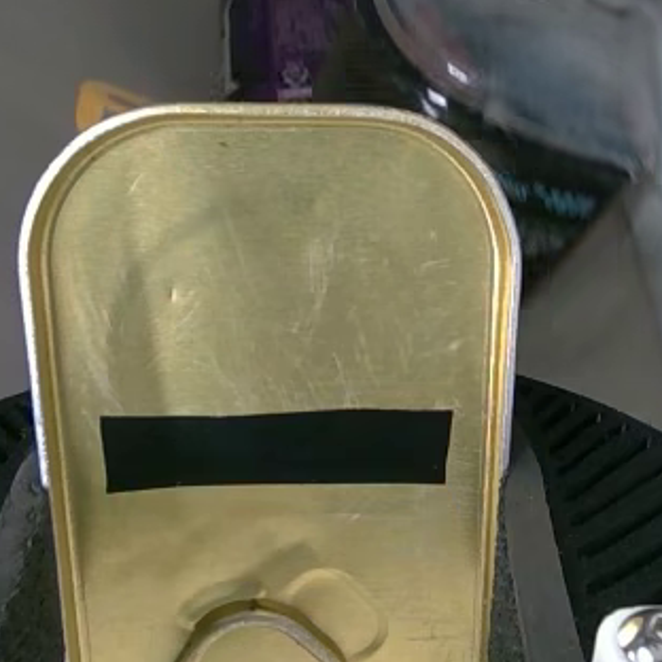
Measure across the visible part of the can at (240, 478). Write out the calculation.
Real span ~ 5.1 cm
Edges: (45, 478), (499, 478)
Span in the image = 499 - 45 = 454 px
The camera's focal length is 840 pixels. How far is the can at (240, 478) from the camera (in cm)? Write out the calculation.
Distance = focal length * real span / span in the image = 840 * 5.1 / 454 = 9.4 cm
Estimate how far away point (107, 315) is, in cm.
9.1
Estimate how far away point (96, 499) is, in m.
0.095
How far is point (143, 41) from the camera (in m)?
0.354
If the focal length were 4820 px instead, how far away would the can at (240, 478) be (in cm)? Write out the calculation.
Distance = focal length * real span / span in the image = 4820 * 5.1 / 454 = 54.1 cm
